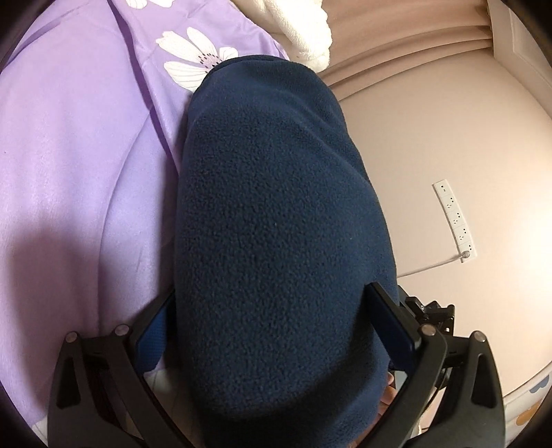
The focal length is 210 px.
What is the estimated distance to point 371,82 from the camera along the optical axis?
105.4cm

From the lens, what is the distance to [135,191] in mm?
95

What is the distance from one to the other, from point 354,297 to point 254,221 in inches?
2.25

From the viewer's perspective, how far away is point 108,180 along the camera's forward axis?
0.081 m

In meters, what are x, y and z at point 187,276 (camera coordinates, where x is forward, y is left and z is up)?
(0.078, 0.035, -0.019)

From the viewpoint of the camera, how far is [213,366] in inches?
2.51

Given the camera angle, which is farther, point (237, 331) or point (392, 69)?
point (392, 69)

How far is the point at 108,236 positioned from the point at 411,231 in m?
1.027

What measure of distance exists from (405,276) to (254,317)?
37.42 inches

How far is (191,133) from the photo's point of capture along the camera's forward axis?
4.06 inches

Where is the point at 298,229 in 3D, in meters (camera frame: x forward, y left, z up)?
(0.086, -0.009, -0.001)

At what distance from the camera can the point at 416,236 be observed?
32.01 inches

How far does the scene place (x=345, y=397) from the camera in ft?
0.232

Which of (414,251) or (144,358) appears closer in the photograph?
(144,358)

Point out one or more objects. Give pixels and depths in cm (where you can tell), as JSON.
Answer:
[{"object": "purple flowered cover", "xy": [76, 165]}, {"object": "white power strip", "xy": [455, 220], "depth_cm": 71.4}, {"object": "folded navy fleece garment", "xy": [276, 220], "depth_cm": 8.4}, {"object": "white fluffy blanket", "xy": [296, 27]}]

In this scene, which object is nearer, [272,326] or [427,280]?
[272,326]

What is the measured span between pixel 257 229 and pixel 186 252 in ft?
0.102

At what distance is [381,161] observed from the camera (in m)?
0.984
